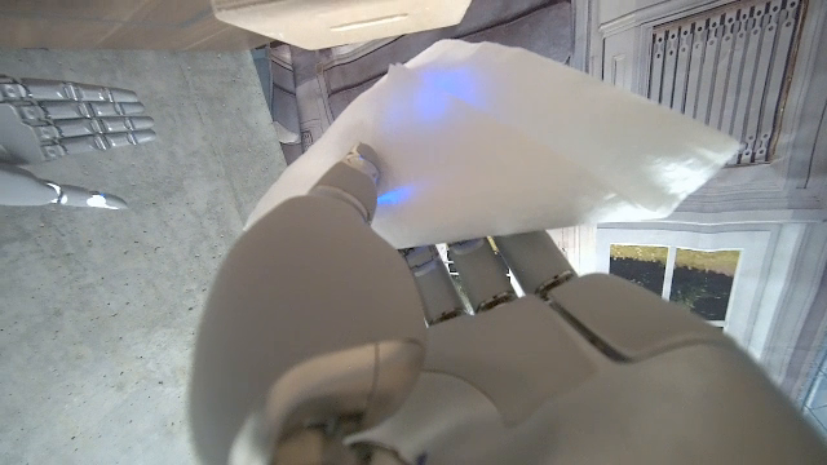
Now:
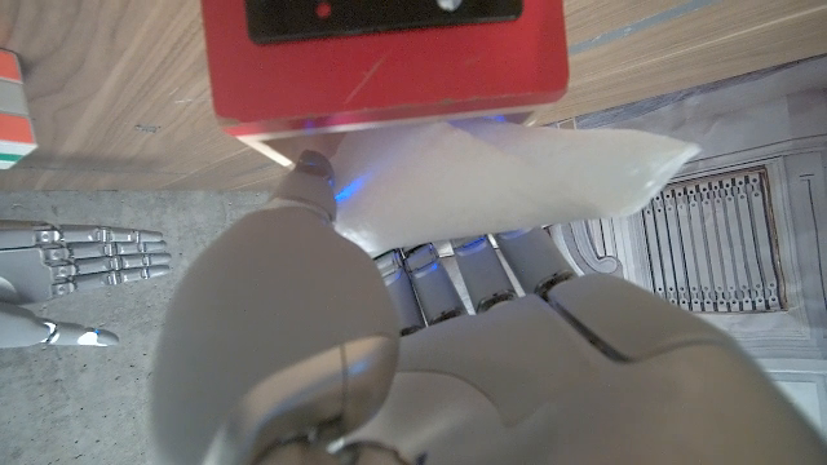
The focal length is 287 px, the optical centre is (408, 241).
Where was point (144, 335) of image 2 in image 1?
[138, 213]
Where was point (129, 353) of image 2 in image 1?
[129, 230]
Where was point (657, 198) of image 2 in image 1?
[672, 36]
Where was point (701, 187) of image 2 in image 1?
[727, 18]
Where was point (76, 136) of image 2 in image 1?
out of view
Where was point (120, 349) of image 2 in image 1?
[119, 226]
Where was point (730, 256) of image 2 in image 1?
[733, 105]
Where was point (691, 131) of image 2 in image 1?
out of view
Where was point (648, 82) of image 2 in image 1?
out of view
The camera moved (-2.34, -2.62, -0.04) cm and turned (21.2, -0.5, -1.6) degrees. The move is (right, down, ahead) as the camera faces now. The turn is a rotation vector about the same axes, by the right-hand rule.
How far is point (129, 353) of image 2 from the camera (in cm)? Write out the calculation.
Match in image 1: (129, 230)
Lens distortion: small, but non-square pixels can throw off triangulation
Estimated depth ≈ 63.8 cm
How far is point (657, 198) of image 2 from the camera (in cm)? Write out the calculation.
Match in image 1: (672, 36)
Lens distortion: small, but non-square pixels can throw off triangulation
Estimated depth ≈ 45.6 cm
